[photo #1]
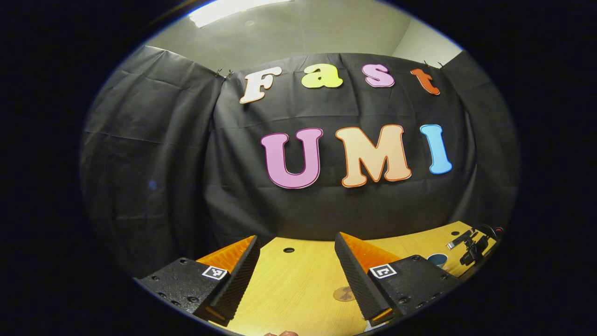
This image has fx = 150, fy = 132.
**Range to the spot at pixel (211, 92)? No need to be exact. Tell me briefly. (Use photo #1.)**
That's 786 mm.

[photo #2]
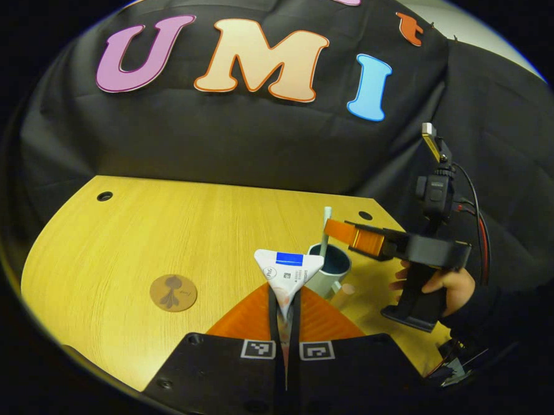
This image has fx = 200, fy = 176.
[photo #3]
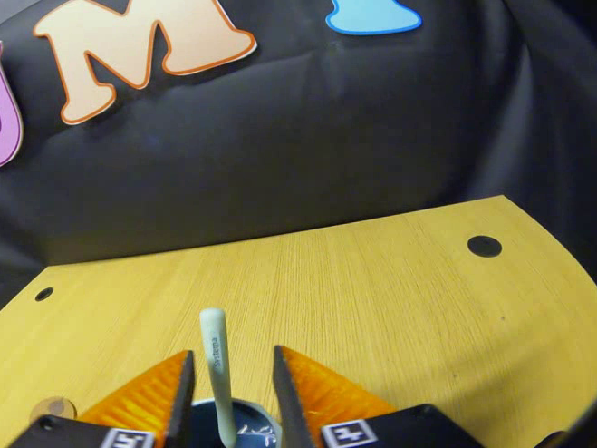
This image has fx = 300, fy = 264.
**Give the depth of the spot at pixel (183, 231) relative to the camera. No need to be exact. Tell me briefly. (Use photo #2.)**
Maybe 413 mm.

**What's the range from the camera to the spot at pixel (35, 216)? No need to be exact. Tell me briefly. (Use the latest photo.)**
422 mm from the camera.

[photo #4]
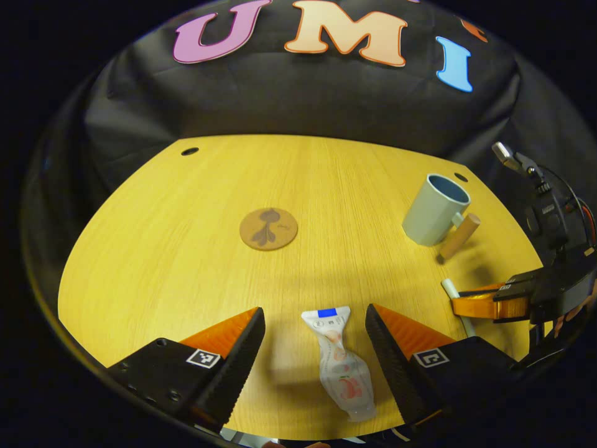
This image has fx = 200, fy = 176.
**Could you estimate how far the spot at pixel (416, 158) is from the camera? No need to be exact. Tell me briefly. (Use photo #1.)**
I'd say 561 mm.

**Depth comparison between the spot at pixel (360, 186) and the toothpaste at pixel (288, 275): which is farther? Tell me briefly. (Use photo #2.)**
The more distant is the spot at pixel (360, 186).

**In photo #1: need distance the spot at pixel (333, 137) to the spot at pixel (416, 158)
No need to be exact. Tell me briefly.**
roughly 434 mm

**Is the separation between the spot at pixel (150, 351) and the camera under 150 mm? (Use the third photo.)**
Nope

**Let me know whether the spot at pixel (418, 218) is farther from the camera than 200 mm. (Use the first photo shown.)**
Yep

